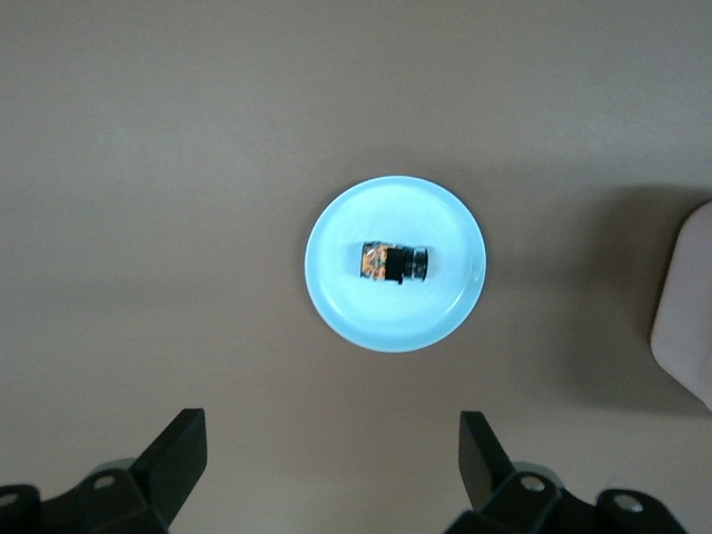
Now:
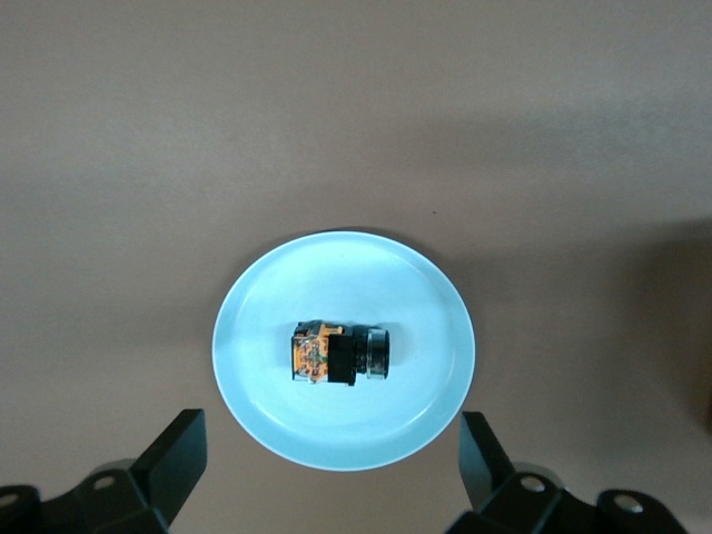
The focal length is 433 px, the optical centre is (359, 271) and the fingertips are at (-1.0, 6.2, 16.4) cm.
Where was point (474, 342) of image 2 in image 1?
[485, 260]
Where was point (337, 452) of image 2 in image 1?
[387, 337]
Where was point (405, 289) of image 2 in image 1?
[439, 222]
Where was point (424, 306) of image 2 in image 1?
[451, 235]
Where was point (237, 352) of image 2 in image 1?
[321, 261]
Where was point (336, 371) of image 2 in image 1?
[391, 272]
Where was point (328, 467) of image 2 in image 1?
[380, 349]
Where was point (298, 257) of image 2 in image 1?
[367, 195]
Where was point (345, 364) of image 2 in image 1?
[397, 267]
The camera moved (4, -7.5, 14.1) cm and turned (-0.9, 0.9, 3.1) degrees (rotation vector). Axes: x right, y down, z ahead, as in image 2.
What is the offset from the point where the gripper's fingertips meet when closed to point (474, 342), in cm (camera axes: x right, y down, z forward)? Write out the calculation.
In image 1: (485, 260)
Lens distortion: small
Without the rotation = (485, 260) rotated by (0.9, -0.9, -3.1) degrees = (477, 247)
Shift in y = 247 - 342 = -95 px
Pixels from centre = 247 - 271 = -24 px
Depth = (focal length * move down - pixels from centre * move ahead) / shift = (433 * (-7.5) - (-24) * 14.1) / (-95) = (-3247.5 - (-338.4)) / (-95) = -2909.1 / (-95) = 30.6 cm
Right of the camera = (x - centre x) * depth / focal length = (474 - 359) * 30.6 / 433 = 8.1 cm
Down from the camera = (y - centre y) * depth / focal length = (342 - 271) * 30.6 / 433 = 5.0 cm
From the fingertips = (right, down, depth) - fingertips = (8.1, 5.0, 30.6) - (-1.0, 6.2, 16.4) = (9.1, -1.2, 14.2) cm
Between the fingers? no
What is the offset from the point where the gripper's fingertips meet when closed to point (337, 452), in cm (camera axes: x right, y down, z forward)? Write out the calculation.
In image 1: (387, 337)
Lens distortion: small
Without the rotation = (387, 337) rotated by (0.9, -0.9, -3.1) degrees = (383, 329)
Shift in y = 329 - 452 = -123 px
Pixels from centre = 329 - 271 = 58 px
Depth = (focal length * move down - pixels from centre * move ahead) / shift = (433 * (-7.5) - 58 * 14.1) / (-123) = (-3247.5 - 817.8) / (-123) = -4065.3 / (-123) = 33.1 cm
Right of the camera = (x - centre x) * depth / focal length = (337 - 359) * 33.1 / 433 = -1.7 cm
Down from the camera = (y - centre y) * depth / focal length = (452 - 271) * 33.1 / 433 = 13.8 cm
From the fingertips = (right, down, depth) - fingertips = (-1.7, 13.8, 33.1) - (-1.0, 6.2, 16.4) = (-0.7, 7.6, 16.7) cm
Between the fingers? no
